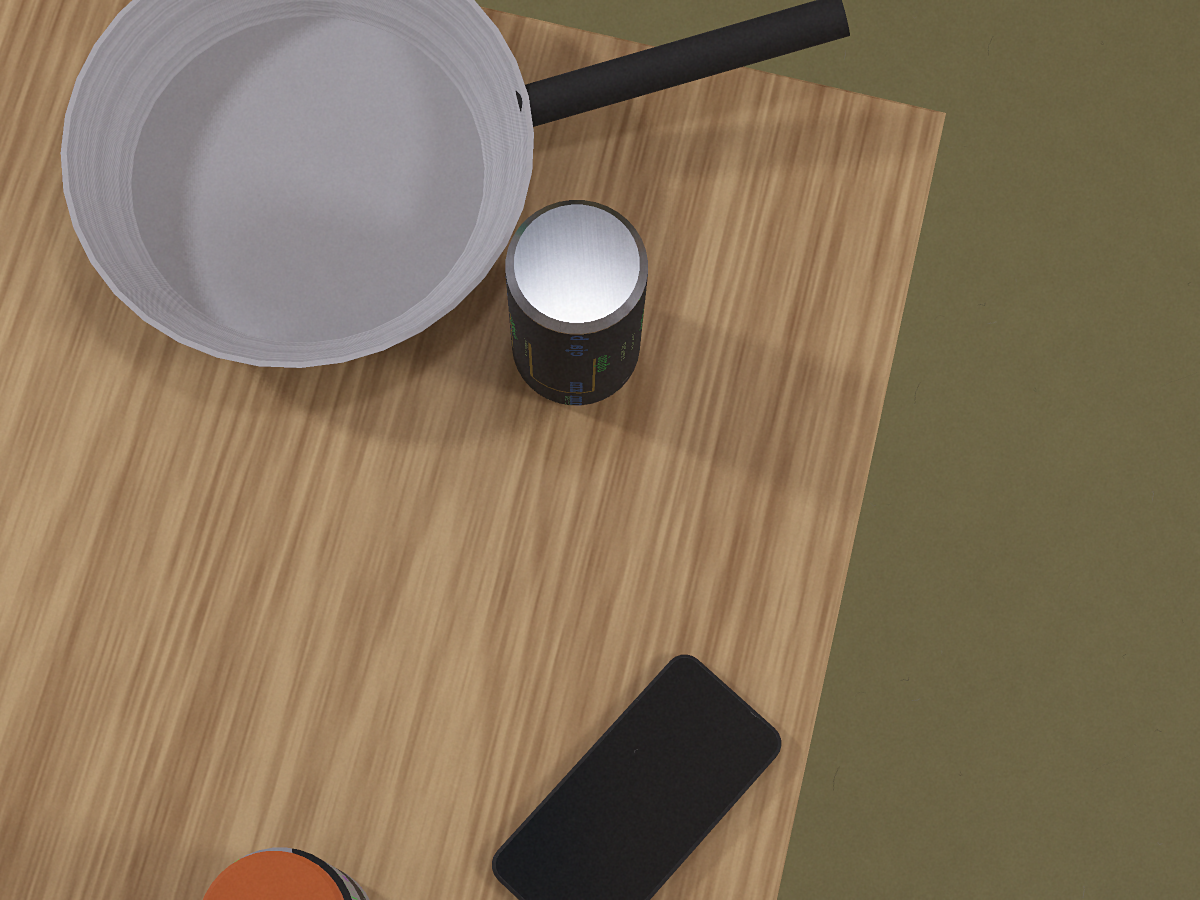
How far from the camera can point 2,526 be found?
1.003 m

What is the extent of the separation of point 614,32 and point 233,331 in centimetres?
118.3

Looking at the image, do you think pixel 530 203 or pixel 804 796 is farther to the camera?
pixel 804 796

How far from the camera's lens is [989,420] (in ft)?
6.612

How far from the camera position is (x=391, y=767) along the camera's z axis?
974 millimetres

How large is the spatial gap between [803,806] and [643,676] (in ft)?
3.167

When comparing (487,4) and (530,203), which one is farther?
(487,4)

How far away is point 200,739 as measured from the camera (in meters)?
0.976

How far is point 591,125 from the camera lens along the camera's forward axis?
106.7 cm

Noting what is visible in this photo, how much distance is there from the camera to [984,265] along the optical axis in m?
2.060

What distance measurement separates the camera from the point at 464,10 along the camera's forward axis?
1040 mm

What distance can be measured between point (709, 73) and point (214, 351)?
0.288 m

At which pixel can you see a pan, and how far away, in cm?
(331, 159), 105.5 cm

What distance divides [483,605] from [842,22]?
1.131ft

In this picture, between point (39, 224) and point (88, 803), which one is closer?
point (88, 803)

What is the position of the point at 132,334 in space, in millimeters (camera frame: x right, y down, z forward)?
(-242, -60, 1031)

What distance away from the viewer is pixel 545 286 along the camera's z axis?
2.993 feet

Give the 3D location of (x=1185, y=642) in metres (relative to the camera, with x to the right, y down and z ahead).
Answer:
(0.576, 0.189, 1.957)
